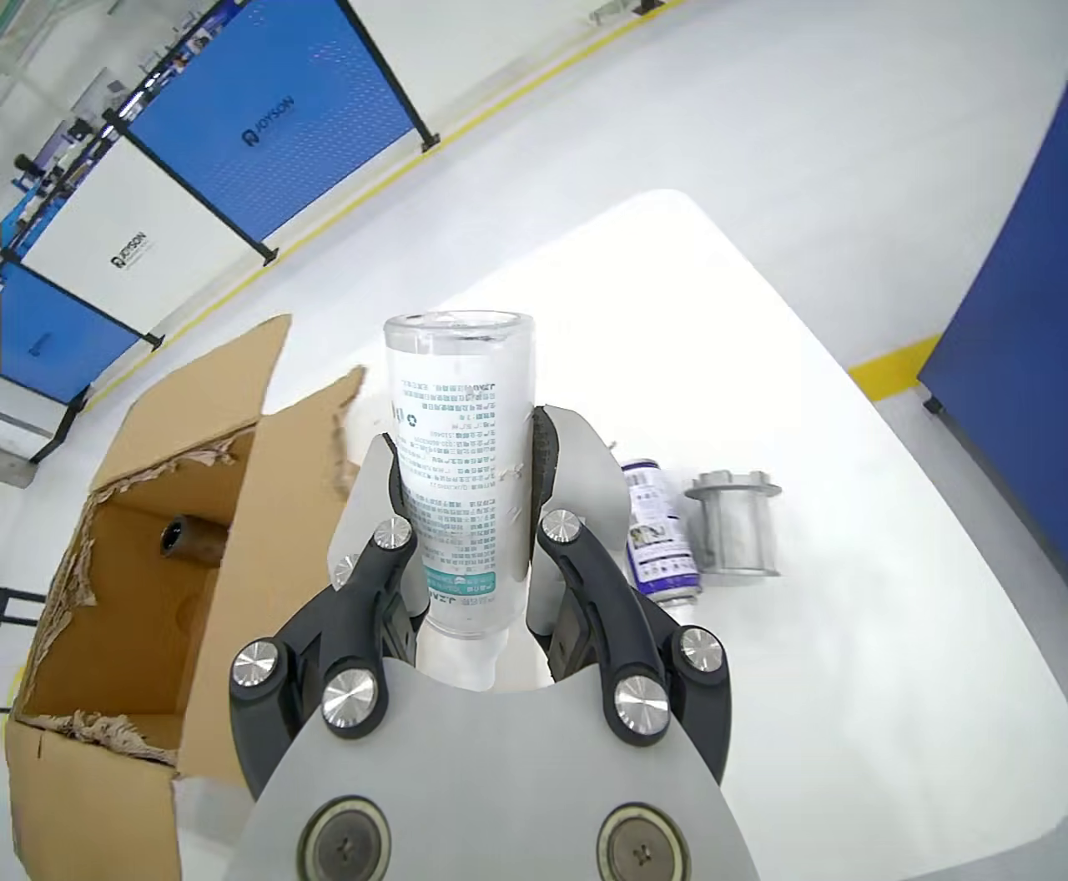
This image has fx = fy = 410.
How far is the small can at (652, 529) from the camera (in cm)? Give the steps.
True size ≈ 9.5 cm
Opposite edges: (634, 461), (673, 604)
Apparent size = √((673 − 634)² + (604 − 461)²) = 148 px
Distance from the camera = focal length × true size ÷ apparent size = 410 × 9.5 ÷ 148 = 26.3 cm
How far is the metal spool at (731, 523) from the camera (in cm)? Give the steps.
True size ≈ 6.3 cm
Opposite edges: (730, 574), (733, 474)
Apparent size = √((733 − 730)² + (574 − 474)²) = 100 px
Distance from the camera = focal length × true size ÷ apparent size = 410 × 6.3 ÷ 100 = 25.8 cm
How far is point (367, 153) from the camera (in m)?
2.47
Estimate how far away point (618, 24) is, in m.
2.13
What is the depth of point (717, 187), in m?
1.34
